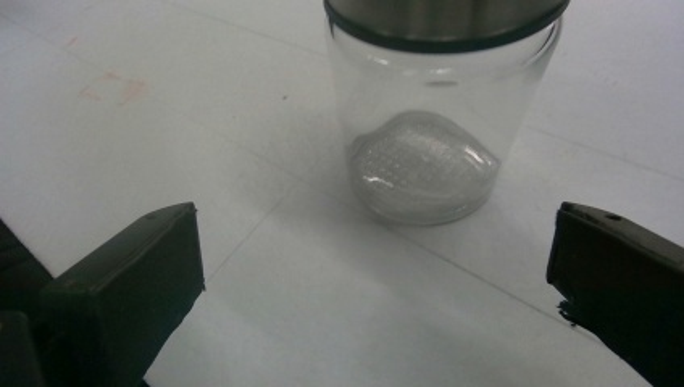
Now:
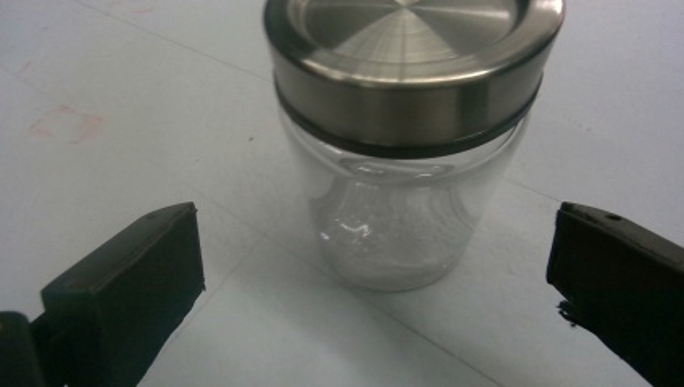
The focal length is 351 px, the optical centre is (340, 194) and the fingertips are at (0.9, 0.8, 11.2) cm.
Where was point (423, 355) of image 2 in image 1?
[454, 280]
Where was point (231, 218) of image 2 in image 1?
[268, 165]
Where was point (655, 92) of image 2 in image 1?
out of view
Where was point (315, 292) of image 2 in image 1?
[349, 227]
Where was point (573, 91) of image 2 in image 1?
[599, 48]
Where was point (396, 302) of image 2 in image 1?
[427, 234]
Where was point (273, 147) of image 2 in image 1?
[306, 104]
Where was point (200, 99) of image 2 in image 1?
[235, 64]
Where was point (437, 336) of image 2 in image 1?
[468, 263]
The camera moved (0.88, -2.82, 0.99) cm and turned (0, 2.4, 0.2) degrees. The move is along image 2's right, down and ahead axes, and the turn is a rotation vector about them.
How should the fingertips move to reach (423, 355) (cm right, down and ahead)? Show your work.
Match in image 1: (454, 280)
Lens distortion: small
Corrected for the turn = (454, 280) rotated by (0, -2.4, -0.2) degrees = (438, 279)
Shift in y = 279 - 355 = -76 px
Pixels from centre = 279 - 194 = 85 px
Depth = (focal length · move down - pixels from centre · move ahead) / shift = (351 · (-2.82) - 85 · 0.99) / (-76) = (-989.82 - 84.15) / (-76) = -1073.97 / (-76) = 14.1 cm
Right of the camera = (x - centre x) · depth / focal length = (423 - 340) · 14.1 / 351 = 3.3 cm
Down from the camera = (y - centre y) · depth / focal length = (355 - 194) · 14.1 / 351 = 6.5 cm
Offset = (right, down, depth) - fingertips = (3.3, 6.5, 14.1) - (0.9, 0.8, 11.2) = (2.4, 5.7, 2.9) cm
Would the fingertips close on that exact spot? no
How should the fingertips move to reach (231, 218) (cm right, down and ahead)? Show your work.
Match in image 1: (268, 165)
Lens distortion: small
Corrected for the turn = (268, 165) rotated by (0, -2.4, -0.2) degrees = (252, 165)
Shift in y = 165 - 218 = -53 px
Pixels from centre = 165 - 194 = -29 px
Depth = (focal length · move down - pixels from centre · move ahead) / shift = (351 · (-2.82) - (-29) · 0.99) / (-53) = (-989.82 - (-28.71)) / (-53) = -961.11 / (-53) = 18.1 cm
Right of the camera = (x - centre x) · depth / focal length = (231 - 340) · 18.1 / 351 = -5.6 cm
Down from the camera = (y - centre y) · depth / focal length = (218 - 194) · 18.1 / 351 = 1.2 cm
Offset = (right, down, depth) - fingertips = (-5.6, 1.2, 18.1) - (0.9, 0.8, 11.2) = (-6.5, 0.4, 6.9) cm
Would the fingertips close on that exact spot? no
